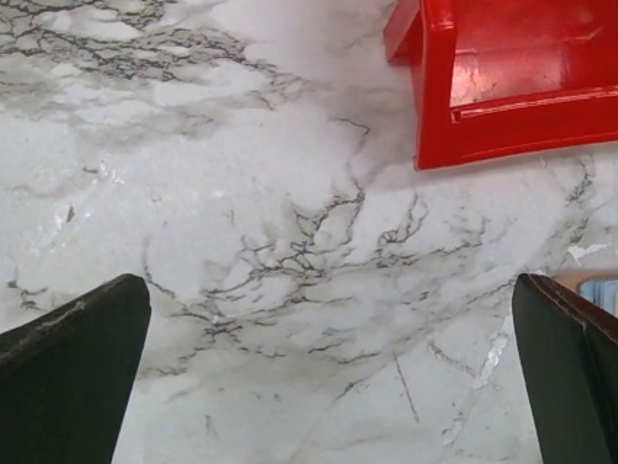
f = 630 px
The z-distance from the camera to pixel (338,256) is 0.269 m.
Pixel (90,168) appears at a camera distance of 0.266 m.
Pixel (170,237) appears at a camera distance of 0.267 m.
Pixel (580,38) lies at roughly 0.271 m from the camera.
